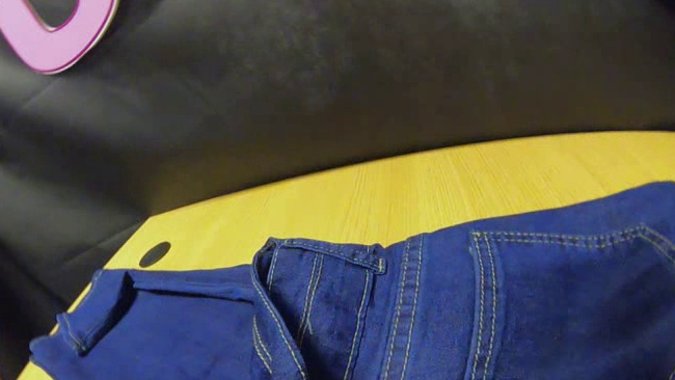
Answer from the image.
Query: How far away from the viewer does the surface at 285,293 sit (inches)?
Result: 7.0 in
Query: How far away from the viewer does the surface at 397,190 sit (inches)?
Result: 14.5 in
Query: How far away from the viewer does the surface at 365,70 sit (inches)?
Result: 13.1 in
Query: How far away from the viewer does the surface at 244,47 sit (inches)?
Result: 11.7 in
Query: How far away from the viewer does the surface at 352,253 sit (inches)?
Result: 7.8 in
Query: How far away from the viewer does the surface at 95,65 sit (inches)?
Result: 10.7 in
